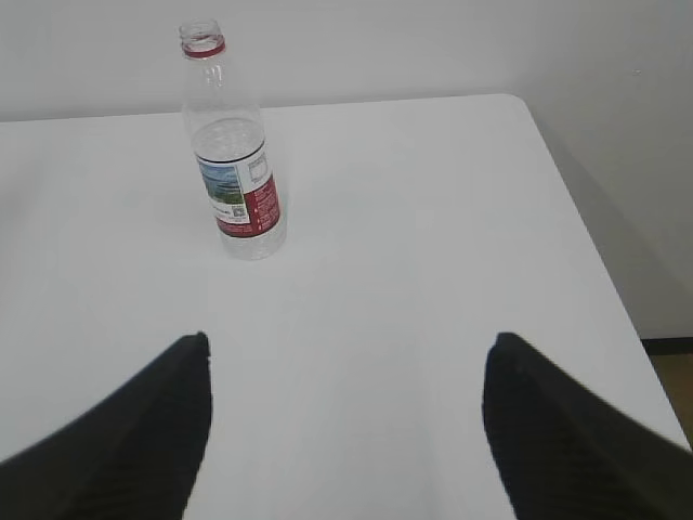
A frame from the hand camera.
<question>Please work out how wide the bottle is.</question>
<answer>Approximately 5.9 cm</answer>
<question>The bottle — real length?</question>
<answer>Approximately 20.9 cm</answer>
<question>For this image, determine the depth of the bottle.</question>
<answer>Approximately 42.1 cm</answer>
